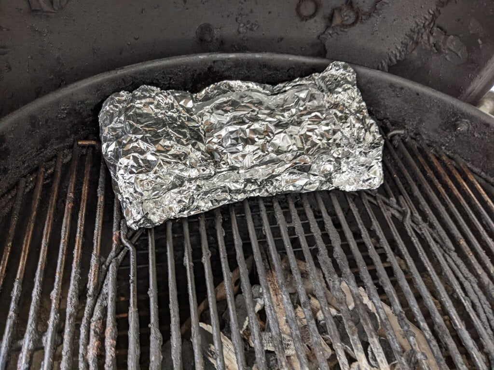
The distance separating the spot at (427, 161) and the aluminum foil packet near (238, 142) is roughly 28 centimetres.
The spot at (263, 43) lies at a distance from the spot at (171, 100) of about 17 centimetres.
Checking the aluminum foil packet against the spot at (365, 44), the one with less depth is the aluminum foil packet.
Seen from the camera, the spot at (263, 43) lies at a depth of 68 centimetres.
